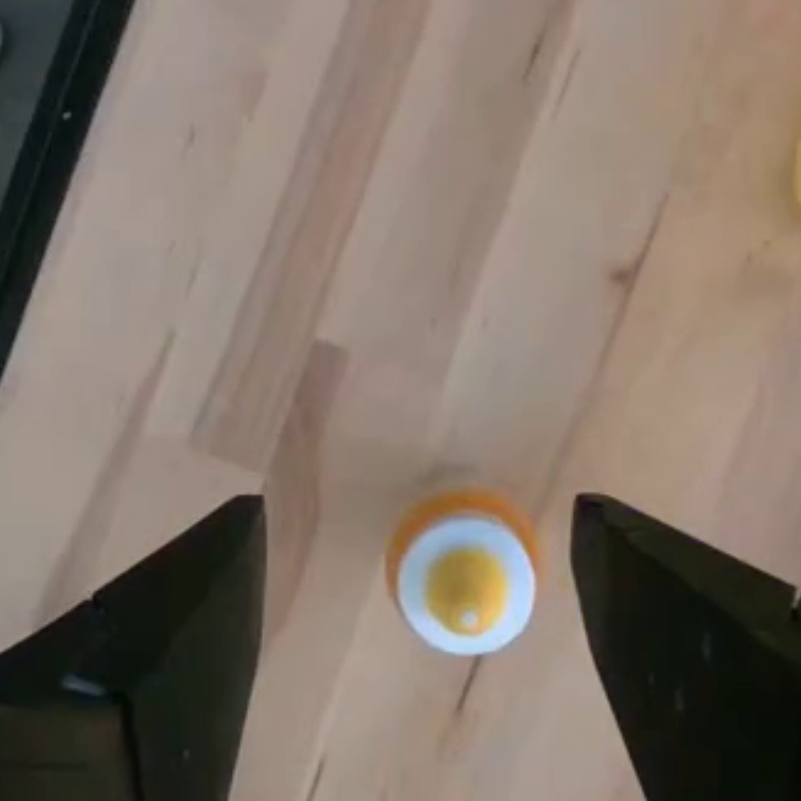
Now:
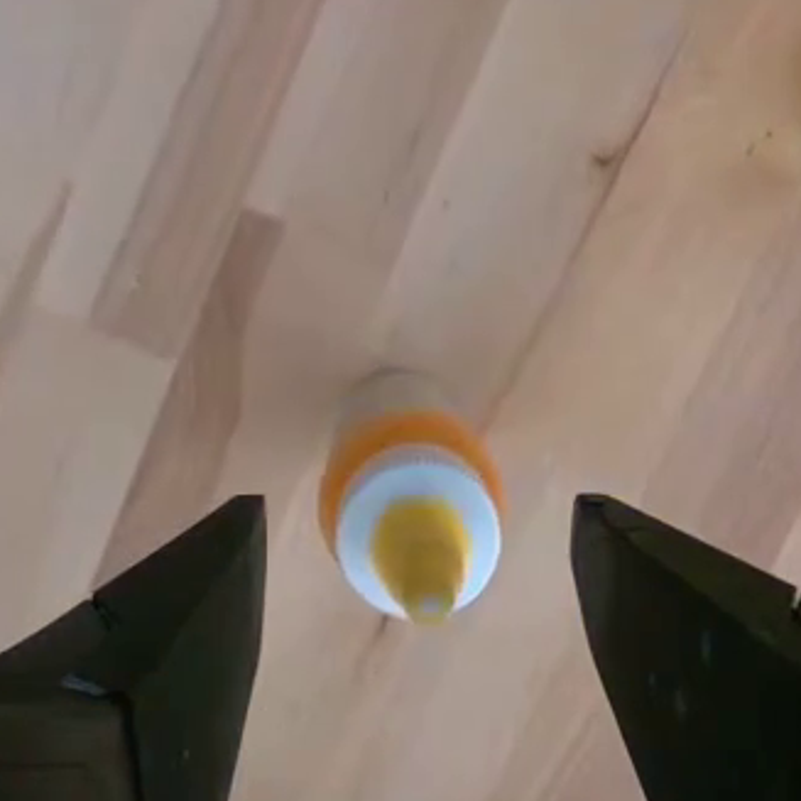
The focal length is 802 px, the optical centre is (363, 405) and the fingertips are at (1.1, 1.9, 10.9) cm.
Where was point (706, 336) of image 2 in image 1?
[733, 421]
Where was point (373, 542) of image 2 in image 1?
[427, 594]
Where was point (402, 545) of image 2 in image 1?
[447, 584]
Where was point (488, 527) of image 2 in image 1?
[524, 580]
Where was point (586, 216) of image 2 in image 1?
[610, 324]
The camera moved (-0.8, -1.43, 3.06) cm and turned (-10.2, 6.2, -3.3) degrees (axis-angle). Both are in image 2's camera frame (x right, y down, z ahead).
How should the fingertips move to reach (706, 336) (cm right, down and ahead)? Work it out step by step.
Match in image 1: (733, 421)
Lens distortion: small
Corrected for the turn = (733, 421) rotated by (10.2, -6.2, 3.3) degrees = (638, 298)
Parallax in x = 638 - 706 = -68 px
Pixels from centre = 638 - 363 = 275 px
Depth = (focal length * move right - pixels from centre * move ahead) / parallax = (802 * (-0.8) - 275 * 3.06) / (-68) = (-641.6 - 841.5) / (-68) = -1483.1 / (-68) = 21.8 cm
Right of the camera = (x - centre x) * depth / focal length = (706 - 363) * 21.8 / 802 = 9.3 cm
Down from the camera = (y - centre y) * depth / focal length = (336 - 405) * 21.8 / 802 = -1.9 cm
Offset = (right, down, depth) - fingertips = (9.3, -1.9, 21.8) - (1.1, 1.9, 10.9) = (8.2, -3.8, 10.9) cm
Would the fingertips close on that exact spot? no
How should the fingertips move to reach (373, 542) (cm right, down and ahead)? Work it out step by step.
Match in image 1: (427, 594)
Lens distortion: small
Corrected for the turn = (427, 594) rotated by (10.2, -6.2, 3.3) degrees = (333, 448)
Parallax in y = 448 - 542 = -94 px
Pixels from centre = 448 - 405 = 43 px
Depth = (focal length * move down - pixels from centre * move ahead) / parallax = (802 * (-1.43) - 43 * 3.06) / (-94) = (-1146.86 - 131.58) / (-94) = -1278.44 / (-94) = 13.6 cm
Right of the camera = (x - centre x) * depth / focal length = (373 - 363) * 13.6 / 802 = 0.2 cm
Down from the camera = (y - centre y) * depth / focal length = (542 - 405) * 13.6 / 802 = 2.3 cm
Offset = (right, down, depth) - fingertips = (0.2, 2.3, 13.6) - (1.1, 1.9, 10.9) = (-0.9, 0.4, 2.7) cm
Would the fingertips close on that exact spot? no
